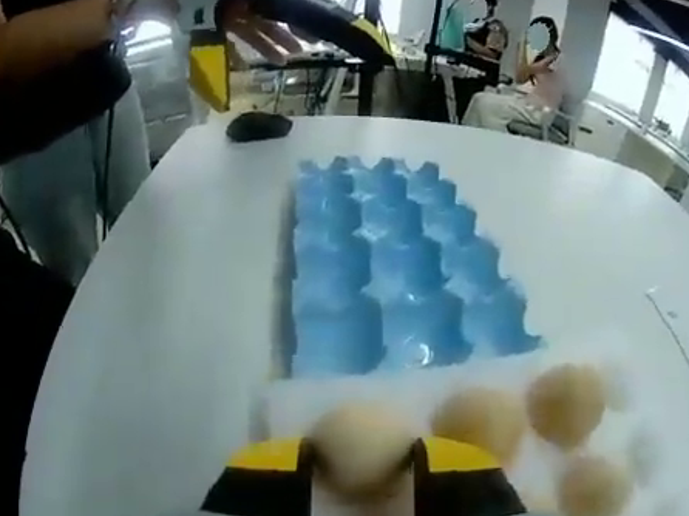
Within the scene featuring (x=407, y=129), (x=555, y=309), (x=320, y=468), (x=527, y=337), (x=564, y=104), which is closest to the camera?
(x=320, y=468)

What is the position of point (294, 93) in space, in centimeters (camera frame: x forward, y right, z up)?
(197.3, -34.4, 110.8)

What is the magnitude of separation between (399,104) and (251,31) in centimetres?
199.0

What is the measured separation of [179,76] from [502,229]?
5.573ft

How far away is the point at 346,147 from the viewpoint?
0.428 meters

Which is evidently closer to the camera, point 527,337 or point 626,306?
point 527,337

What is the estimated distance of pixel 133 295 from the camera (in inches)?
8.23

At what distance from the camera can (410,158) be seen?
41.3 centimetres

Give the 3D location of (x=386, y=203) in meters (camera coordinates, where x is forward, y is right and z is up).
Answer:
(0.269, 0.035, 0.046)

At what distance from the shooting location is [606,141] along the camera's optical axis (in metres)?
2.102

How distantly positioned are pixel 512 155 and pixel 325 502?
1.821 feet

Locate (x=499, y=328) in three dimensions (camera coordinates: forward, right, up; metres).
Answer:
(0.180, 0.095, -0.042)

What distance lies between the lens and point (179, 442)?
0.442 feet

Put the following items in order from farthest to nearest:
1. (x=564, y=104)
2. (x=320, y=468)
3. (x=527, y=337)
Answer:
(x=564, y=104), (x=527, y=337), (x=320, y=468)

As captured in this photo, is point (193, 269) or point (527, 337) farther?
point (193, 269)

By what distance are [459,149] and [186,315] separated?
442mm

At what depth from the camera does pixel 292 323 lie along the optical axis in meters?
0.200

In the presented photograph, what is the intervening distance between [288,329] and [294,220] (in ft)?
0.395

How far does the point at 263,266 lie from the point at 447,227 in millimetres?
146

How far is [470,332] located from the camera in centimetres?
17.0

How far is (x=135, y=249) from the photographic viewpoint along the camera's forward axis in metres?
0.250

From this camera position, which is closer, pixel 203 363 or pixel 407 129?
pixel 203 363

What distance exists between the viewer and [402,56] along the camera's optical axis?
1.725 meters
